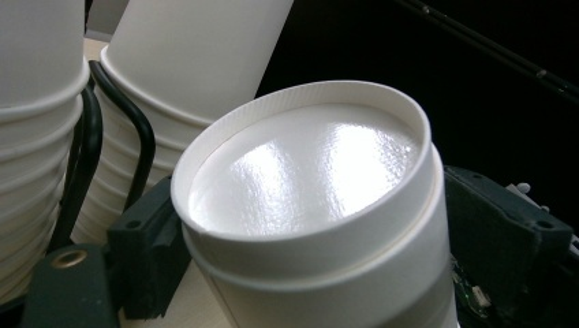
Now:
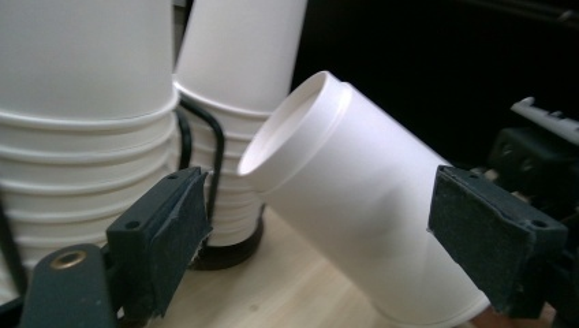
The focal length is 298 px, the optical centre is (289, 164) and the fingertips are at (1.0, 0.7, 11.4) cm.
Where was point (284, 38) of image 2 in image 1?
[258, 35]
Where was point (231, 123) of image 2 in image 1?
[167, 126]
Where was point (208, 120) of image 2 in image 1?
[134, 119]
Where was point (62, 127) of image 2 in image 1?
out of view
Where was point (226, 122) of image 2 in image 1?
[159, 123]
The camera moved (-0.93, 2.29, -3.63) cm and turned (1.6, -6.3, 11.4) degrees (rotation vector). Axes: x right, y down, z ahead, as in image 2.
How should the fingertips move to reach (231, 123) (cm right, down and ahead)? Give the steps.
Same point in image 1: (167, 126)
Lens distortion: small
Corrected for the turn = (167, 126) rotated by (-1.6, 6.3, -11.4) degrees = (200, 156)
Parallax in y = 156 − 123 = 33 px
Pixels from centre = 156 − 164 = -8 px
Depth = (focal length × move down − pixels from centre × move ahead) / parallax = (298 × 2.29 − (-8) × (-3.63)) / 33 = (682.42 − 29.04) / 33 = 653.38 / 33 = 19.8 cm
Right of the camera = (x − centre x) × depth / focal length = (231 − 289) × 19.8 / 298 = -3.9 cm
Down from the camera = (y − centre y) × depth / focal length = (123 − 164) × 19.8 / 298 = -2.7 cm
From the fingertips = (right, down, depth) − fingertips = (-3.9, -2.7, 19.8) − (1.0, 0.7, 11.4) = (-4.9, -3.4, 8.4) cm
Between the fingers? no
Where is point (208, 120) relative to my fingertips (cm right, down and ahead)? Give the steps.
Same point in image 1: (134, 119)
Lens distortion: small
Corrected for the turn = (134, 119) rotated by (-1.6, 6.3, -11.4) degrees = (169, 156)
Parallax in x = 169 − 208 = -39 px
Pixels from centre = 169 − 289 = -120 px
Depth = (focal length × move right − pixels from centre × move ahead) / parallax = (298 × (-0.93) − (-120) × (-3.63)) / (-39) = (-277.14 − 435.6) / (-39) = -712.74 / (-39) = 18.3 cm
Right of the camera = (x − centre x) × depth / focal length = (208 − 289) × 18.3 / 298 = -5.0 cm
Down from the camera = (y − centre y) × depth / focal length = (120 − 164) × 18.3 / 298 = -2.7 cm
From the fingertips = (right, down, depth) − fingertips = (-5.0, -2.7, 18.3) − (1.0, 0.7, 11.4) = (-6.0, -3.4, 6.9) cm
Between the fingers? no
